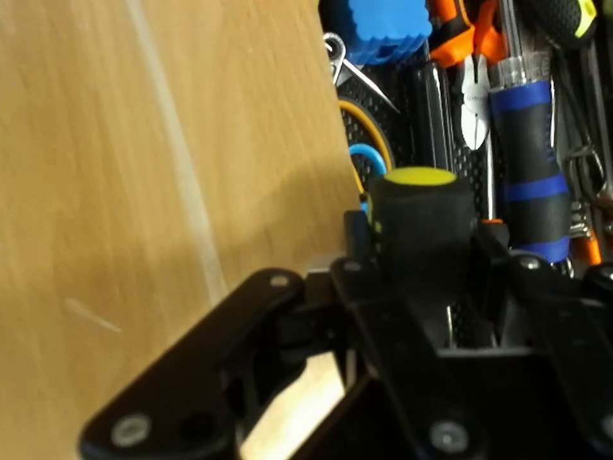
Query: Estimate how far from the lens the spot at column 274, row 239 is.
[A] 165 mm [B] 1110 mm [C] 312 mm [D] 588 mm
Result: A
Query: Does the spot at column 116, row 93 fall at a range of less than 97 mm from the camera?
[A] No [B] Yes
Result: A
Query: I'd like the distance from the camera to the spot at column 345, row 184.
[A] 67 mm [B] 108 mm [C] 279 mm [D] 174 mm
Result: D
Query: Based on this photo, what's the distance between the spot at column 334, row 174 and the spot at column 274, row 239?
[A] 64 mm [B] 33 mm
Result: B
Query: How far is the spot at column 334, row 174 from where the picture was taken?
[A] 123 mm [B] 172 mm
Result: B
